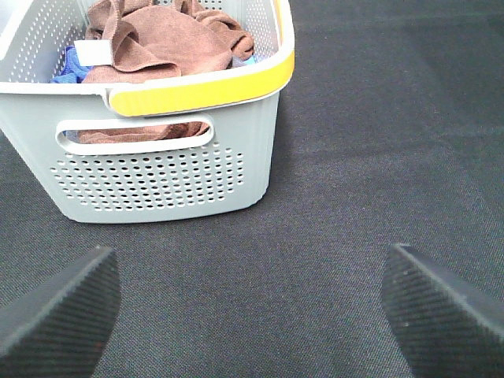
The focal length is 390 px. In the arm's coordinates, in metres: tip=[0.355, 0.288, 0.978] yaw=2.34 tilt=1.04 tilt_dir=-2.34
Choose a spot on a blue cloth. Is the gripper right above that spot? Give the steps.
Blue cloth: at (74, 72)
Where the gripper would land: below the image
Gap right in the image ≈ -0.213 m
Gap up in the image ≈ 0.333 m
Image right, in the arm's axes = (cos(yaw), sin(yaw)) = (cos(2.34), sin(2.34)) = (-0.696, 0.718)
Image up, in the arm's axes = (-sin(yaw), cos(yaw)) = (-0.718, -0.696)
Move = gap right * image right + gap up * image up = -0.213 * (-0.696, 0.718) + 0.333 * (-0.718, -0.696) = (-0.091, -0.385) m
New position = tip + move = (0.355, 0.288) + (-0.091, -0.385) = (0.264, -0.097) m
Length of the move = sqrt((-0.091)^2 + (-0.385)^2) = 0.396 m
Lined up (within 0.02 m)? 0.396 >= 0.02, so no
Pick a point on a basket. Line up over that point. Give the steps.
Basket: at (214, 172)
Where the gripper would land: below the image
Gap right in the image ≈ -0.036 m
Gap up in the image ≈ 0.174 m
Image right, in the arm's axes = (cos(yaw), sin(yaw)) = (cos(2.34), sin(2.34)) = (-0.696, 0.718)
Image up, in the arm's axes = (-sin(yaw), cos(yaw)) = (-0.718, -0.696)
Move = gap right * image right + gap up * image up = -0.036 * (-0.696, 0.718) + 0.174 * (-0.718, -0.696) = (-0.100, -0.147) m
New position = tip + move = (0.355, 0.288) + (-0.100, -0.147) = (0.255, 0.141) m
Length of the move = sqrt((-0.100)^2 + (-0.147)^2) = 0.178 m
Lined up before the move (within 0.02 m)? 0.178 >= 0.02, so no
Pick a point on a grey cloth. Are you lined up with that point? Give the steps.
Grey cloth: at (389, 151)
Where the gripper would land: below the image
Gap right in the image ≈ 0.168 m
Gap up in the image ≈ 0.274 m
Image right, in the arm's axes = (cos(yaw), sin(yaw)) = (cos(2.34), sin(2.34)) = (-0.696, 0.718)
Image up, in the arm's axes = (-sin(yaw), cos(yaw)) = (-0.718, -0.696)
Move = gap right * image right + gap up * image up = 0.168 * (-0.696, 0.718) + 0.274 * (-0.718, -0.696) = (-0.314, -0.070) m
New position = tip + move = (0.355, 0.288) + (-0.314, -0.070) = (0.041, 0.218) m
Length of the move = sqrt((-0.314)^2 + (-0.070)^2) = 0.322 m
Lined up (within 0.02 m)? 0.322 >= 0.02, so no
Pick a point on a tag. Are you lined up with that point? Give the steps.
Tag: at (93, 51)
Where the gripper would land: below the image
Gap right in the image ≈ -0.172 m
Gap up in the image ≈ 0.313 m
Image right, in the arm's axes = (cos(yaw), sin(yaw)) = (cos(2.34), sin(2.34)) = (-0.696, 0.718)
Image up, in the arm's axes = (-sin(yaw), cos(yaw)) = (-0.718, -0.696)
Move = gap right * image right + gap up * image up = -0.172 * (-0.696, 0.718) + 0.313 * (-0.718, -0.696) = (-0.105, -0.341) m
New position = tip + move = (0.355, 0.288) + (-0.105, -0.341) = (0.250, -0.053) m
Length of the move = sqrt((-0.105)^2 + (-0.341)^2) = 0.357 m
Lined up (within 0.02 m)? 0.357 >= 0.02, so no
